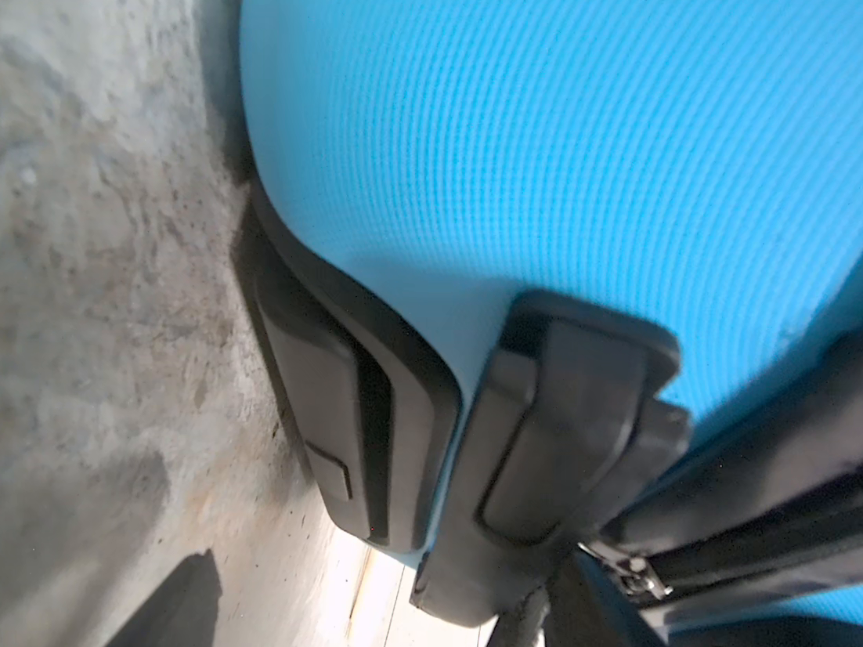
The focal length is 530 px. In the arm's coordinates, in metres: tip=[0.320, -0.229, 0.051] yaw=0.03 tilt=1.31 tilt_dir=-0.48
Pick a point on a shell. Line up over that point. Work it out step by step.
Shell: at (587, 63)
Spot straight below the gripper: (173, 507)
Gap right in the image ≈ 0.041 m
Gap up in the image ≈ 0.073 m
Image right, in the arm's axes = (cos(yaw), sin(yaw)) = (cos(0.03), sin(0.03)) = (1.000, 0.030)
Image up, in the arm's axes = (-sin(yaw), cos(yaw)) = (-0.030, 1.000)
Move = gap right × image right + gap up × image up = 0.041 × (1.000, 0.030) + 0.073 × (-0.030, 1.000) = (0.039, 0.074) m
Target = tip + move = (0.320, -0.229) + (0.039, 0.074) = (0.359, -0.155) m
Distance to move = √(0.039² + 0.074²) = 0.084 m
Already lined up (within 0.02 m)? 0.084 ≥ 0.02, so no
